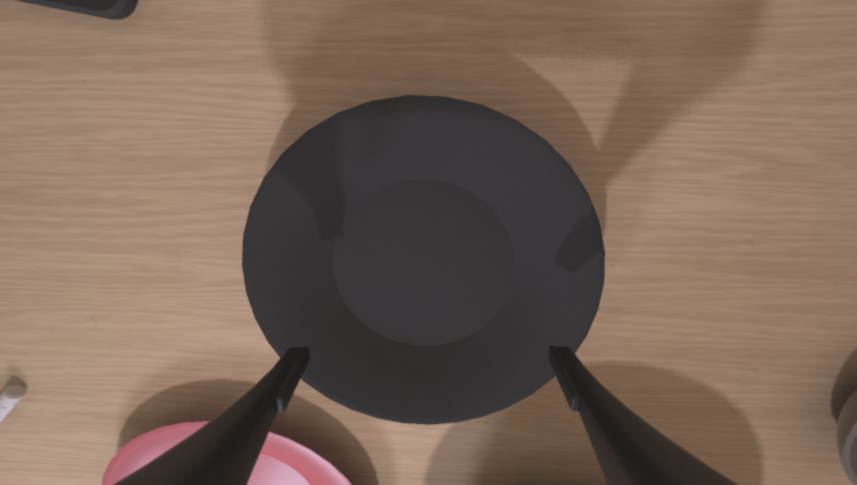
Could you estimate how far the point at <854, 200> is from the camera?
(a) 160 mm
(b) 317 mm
a
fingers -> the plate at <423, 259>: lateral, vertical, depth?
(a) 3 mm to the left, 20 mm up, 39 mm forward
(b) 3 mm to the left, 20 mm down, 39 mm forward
a
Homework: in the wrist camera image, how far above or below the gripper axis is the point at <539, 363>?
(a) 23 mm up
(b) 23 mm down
b
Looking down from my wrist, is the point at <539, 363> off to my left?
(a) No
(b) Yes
a
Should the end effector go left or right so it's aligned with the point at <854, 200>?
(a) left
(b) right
b
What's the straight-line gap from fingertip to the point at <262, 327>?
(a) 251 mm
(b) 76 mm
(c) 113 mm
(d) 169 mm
b
